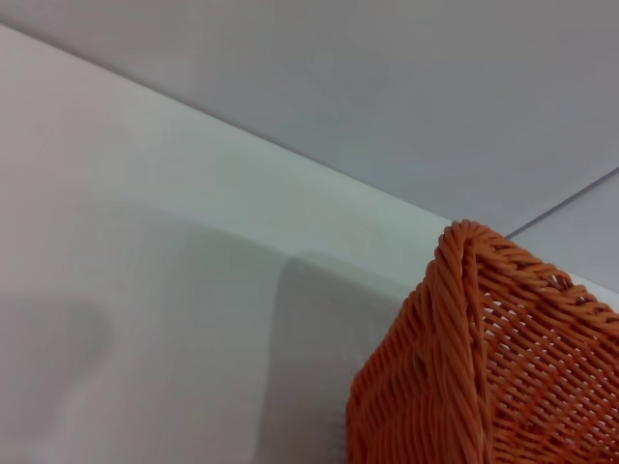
- depth of the spot at [181, 255] (centimeters): 29.6
- the spot at [167, 365] depth (from camera) (centimeters): 26.1
- depth reading for the spot at [334, 21] (centimeters): 29.9
- closer one (the spot at [73, 407], the spot at [303, 239]): spot at [73, 407]
